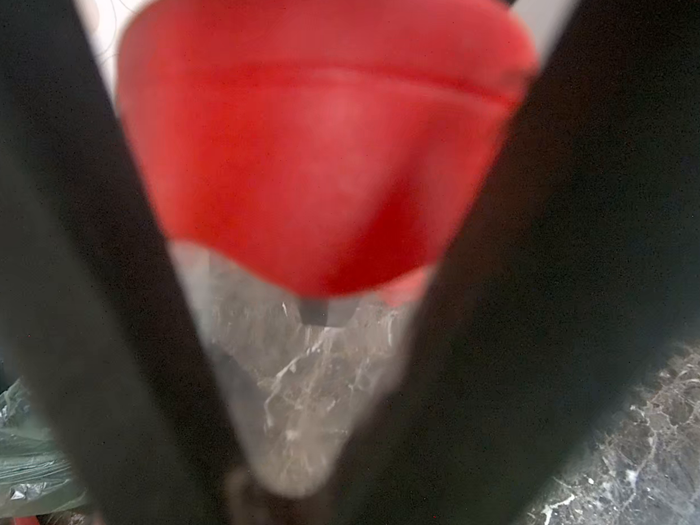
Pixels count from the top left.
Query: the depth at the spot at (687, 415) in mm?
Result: Roughly 327 millimetres.
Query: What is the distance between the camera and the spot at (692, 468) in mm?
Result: Roughly 305 millimetres.
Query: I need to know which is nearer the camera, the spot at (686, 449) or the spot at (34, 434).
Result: The spot at (34, 434).
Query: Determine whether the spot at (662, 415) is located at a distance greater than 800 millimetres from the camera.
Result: No.
